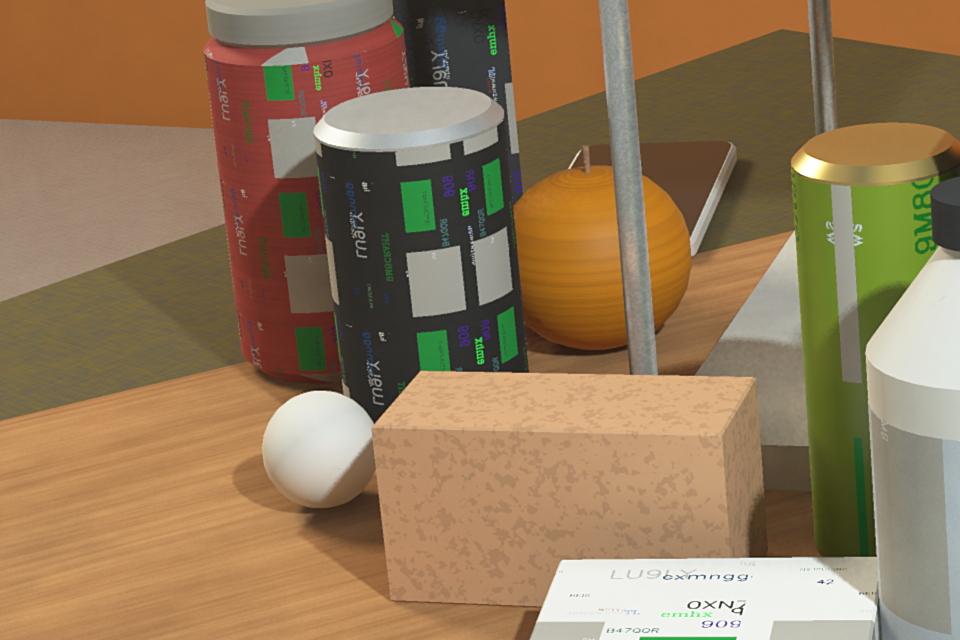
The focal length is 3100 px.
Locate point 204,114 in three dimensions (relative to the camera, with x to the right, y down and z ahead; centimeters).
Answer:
(-40.7, -30.4, 457.9)

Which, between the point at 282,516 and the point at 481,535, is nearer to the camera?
the point at 481,535

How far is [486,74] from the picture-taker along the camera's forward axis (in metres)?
1.197

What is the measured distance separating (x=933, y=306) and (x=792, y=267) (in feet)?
1.187

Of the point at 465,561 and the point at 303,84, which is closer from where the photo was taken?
the point at 465,561

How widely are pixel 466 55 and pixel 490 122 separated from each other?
0.145m

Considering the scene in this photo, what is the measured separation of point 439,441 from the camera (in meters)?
0.951

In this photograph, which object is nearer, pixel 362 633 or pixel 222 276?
pixel 362 633

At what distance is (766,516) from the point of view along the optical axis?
101.2 centimetres

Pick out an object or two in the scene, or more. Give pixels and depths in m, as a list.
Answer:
- ball [319,449]: 1.032 m

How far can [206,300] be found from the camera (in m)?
1.281

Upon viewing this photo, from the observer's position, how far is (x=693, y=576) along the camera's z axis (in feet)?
2.974

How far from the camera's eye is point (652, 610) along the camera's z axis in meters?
0.887

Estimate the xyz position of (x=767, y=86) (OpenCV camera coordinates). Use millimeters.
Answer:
(140, -114, 1511)

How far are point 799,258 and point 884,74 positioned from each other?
1.934 feet

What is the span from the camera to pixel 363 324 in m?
1.065

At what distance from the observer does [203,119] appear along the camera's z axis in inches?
180.43

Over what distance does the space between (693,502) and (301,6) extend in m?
0.284
